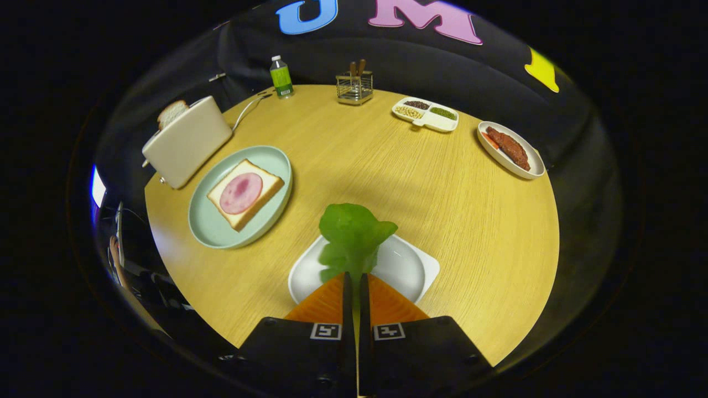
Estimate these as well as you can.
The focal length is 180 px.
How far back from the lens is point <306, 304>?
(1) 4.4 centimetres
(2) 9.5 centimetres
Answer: (2)
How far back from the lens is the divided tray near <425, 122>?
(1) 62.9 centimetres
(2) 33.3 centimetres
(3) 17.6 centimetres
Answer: (2)
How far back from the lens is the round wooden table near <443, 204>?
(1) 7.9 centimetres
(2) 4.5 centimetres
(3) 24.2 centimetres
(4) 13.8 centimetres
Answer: (3)
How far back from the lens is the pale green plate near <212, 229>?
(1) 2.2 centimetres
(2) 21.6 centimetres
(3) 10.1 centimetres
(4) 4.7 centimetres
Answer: (2)
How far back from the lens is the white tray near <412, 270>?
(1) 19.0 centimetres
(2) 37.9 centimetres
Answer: (1)
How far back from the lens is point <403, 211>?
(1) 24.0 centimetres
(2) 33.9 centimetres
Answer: (1)
